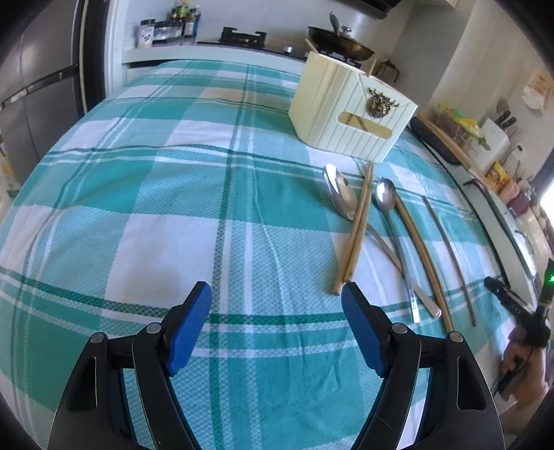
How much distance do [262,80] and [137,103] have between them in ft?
1.06

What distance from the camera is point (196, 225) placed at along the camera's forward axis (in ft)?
0.52

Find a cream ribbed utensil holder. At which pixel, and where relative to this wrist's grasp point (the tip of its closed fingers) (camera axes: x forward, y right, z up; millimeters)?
(350, 107), offset (98, 96, 189)

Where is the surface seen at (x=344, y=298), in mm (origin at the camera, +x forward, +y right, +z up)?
(106, 37, -37)

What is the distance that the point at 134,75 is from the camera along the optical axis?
0.47 meters

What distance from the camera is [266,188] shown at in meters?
0.20

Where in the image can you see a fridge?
(37, 93)

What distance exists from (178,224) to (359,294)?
0.14 meters

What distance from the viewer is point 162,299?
11.8 cm

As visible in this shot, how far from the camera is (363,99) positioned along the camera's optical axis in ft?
0.72

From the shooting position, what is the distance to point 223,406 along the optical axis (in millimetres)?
89

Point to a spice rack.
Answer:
(166, 31)

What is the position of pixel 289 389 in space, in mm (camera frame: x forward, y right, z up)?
(104, 9, -98)

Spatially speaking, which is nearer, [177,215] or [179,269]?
[179,269]

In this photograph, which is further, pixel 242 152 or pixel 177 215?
pixel 242 152

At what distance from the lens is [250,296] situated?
137mm

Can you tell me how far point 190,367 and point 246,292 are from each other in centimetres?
6.2

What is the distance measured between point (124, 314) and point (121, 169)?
0.14 meters

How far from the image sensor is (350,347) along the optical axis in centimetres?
13.0

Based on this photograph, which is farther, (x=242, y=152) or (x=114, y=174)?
(x=242, y=152)
